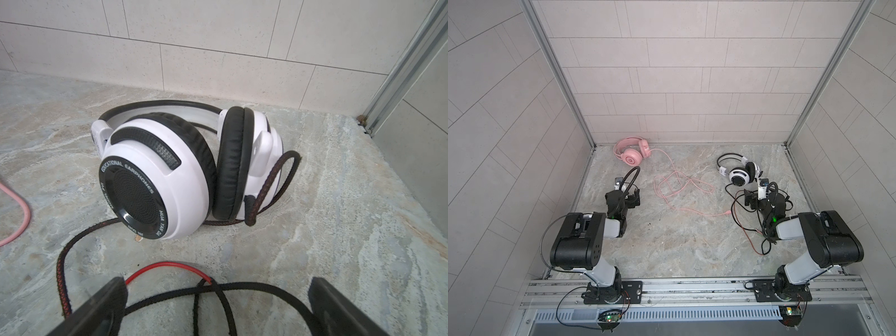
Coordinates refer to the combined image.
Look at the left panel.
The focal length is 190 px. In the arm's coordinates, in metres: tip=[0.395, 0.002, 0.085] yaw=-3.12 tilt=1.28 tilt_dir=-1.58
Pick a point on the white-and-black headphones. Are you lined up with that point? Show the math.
White-and-black headphones: at (174, 174)
Spot straight below the gripper: (205, 324)
Gap right in the picture ≈ -0.027 m
Gap up in the picture ≈ 0.059 m
Picture right, in the arm's axes = (cos(yaw), sin(yaw)) = (cos(-3.12), sin(-3.12)) = (-1.000, -0.022)
Picture up, in the arm's axes = (-sin(yaw), cos(yaw)) = (0.022, -1.000)
Move = gap right * picture right + gap up * picture up = -0.027 * (-1.000, -0.022) + 0.059 * (0.022, -1.000) = (0.028, -0.058) m
New position = tip + move = (0.395, 0.002) + (0.028, -0.058) = (0.423, -0.056) m
Distance to move = sqrt(0.028^2 + (-0.058)^2) = 0.064 m
Lined up (within 0.02 m)? 0.064 >= 0.02, so no
